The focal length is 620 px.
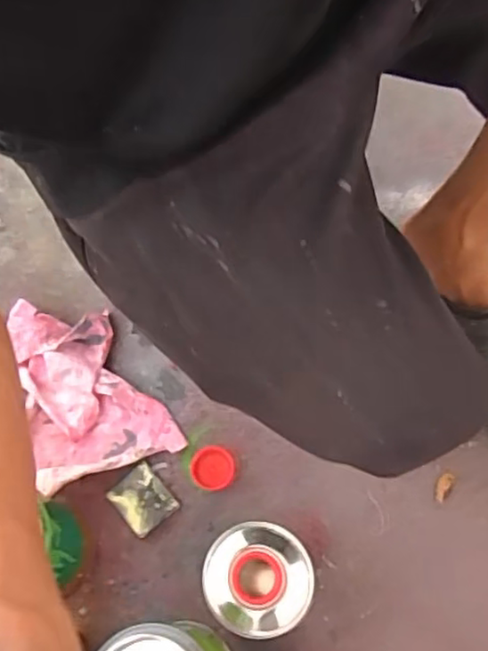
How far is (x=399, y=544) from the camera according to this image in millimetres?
629

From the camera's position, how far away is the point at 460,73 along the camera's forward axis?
1.700ft

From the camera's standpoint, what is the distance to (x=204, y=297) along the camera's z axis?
1.455 feet

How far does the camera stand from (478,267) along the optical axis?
0.61 metres

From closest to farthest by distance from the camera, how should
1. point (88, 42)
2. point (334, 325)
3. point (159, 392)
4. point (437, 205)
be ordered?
point (88, 42), point (334, 325), point (437, 205), point (159, 392)

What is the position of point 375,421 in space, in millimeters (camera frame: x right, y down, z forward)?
(86, 63, 415)

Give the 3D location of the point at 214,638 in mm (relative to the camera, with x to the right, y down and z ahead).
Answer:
(-29, 307, 597)

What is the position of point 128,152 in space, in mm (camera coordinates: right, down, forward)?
(-70, -104, 378)

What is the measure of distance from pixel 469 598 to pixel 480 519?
7.5 cm

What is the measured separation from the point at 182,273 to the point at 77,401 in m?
0.33

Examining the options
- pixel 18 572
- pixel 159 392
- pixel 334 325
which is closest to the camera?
pixel 18 572

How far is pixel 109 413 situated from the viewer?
70.4cm

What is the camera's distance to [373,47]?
40.1cm

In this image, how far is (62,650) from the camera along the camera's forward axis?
32.1 cm

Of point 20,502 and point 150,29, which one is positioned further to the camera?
point 20,502

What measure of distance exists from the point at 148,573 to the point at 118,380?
210 mm

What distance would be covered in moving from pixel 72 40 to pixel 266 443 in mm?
487

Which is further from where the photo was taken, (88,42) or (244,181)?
(244,181)

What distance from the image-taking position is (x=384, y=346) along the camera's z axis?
416mm

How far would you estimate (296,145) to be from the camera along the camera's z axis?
416 mm

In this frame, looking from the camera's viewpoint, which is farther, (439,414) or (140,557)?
(140,557)

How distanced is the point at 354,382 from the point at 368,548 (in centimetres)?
28.8

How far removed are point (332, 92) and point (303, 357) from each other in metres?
0.17
